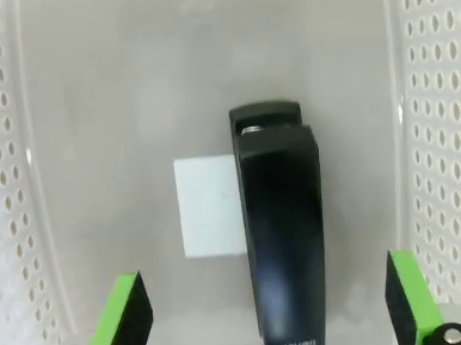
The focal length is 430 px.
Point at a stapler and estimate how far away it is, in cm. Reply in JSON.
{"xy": [278, 232], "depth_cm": 15.4}
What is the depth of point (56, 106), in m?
0.199
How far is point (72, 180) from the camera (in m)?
0.205
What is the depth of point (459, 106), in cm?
15.2
